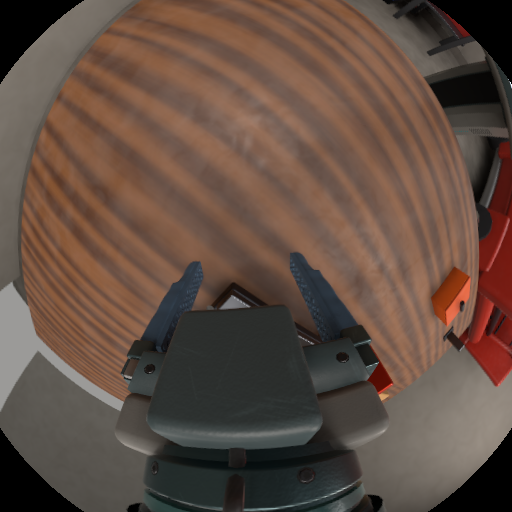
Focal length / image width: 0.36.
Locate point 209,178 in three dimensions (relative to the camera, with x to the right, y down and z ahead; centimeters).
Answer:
(-4.8, -7.9, 17.5)

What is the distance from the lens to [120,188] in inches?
6.61

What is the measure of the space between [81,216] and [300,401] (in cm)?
30.2

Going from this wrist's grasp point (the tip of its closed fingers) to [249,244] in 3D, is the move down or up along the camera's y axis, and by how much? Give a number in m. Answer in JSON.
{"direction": "up", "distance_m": 0.021}

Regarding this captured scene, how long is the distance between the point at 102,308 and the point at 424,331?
74.3cm

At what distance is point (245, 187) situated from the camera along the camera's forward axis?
181mm

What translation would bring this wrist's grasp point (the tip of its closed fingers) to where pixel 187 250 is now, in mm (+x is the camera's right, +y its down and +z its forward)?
(-70, -15, 36)

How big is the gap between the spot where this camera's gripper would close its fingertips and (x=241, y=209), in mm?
61

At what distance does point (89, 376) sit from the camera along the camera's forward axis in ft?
1.159

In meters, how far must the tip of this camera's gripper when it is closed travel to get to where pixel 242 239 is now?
0.044

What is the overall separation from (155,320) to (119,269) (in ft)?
0.587

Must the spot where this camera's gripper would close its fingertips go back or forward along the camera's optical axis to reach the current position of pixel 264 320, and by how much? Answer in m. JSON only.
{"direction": "back", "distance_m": 0.124}

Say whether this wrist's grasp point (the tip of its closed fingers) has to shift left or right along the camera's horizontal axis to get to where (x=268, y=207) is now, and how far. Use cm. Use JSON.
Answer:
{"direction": "right", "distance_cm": 2.3}

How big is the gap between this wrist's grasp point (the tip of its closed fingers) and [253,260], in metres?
0.047

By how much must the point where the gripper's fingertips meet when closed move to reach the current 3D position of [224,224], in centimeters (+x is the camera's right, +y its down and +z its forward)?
(-2.4, -4.2, 2.7)

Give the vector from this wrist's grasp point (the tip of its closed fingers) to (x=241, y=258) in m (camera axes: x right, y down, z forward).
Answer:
(-0.007, -0.005, 0.044)

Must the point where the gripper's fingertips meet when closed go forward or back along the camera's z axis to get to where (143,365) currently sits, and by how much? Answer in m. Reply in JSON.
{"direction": "back", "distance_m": 0.117}

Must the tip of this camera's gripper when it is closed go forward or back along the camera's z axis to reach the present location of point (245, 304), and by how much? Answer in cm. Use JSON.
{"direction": "forward", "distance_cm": 2.7}

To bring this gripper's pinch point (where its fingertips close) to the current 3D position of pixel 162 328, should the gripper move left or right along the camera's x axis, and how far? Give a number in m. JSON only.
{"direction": "left", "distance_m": 0.040}

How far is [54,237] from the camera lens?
0.582 feet
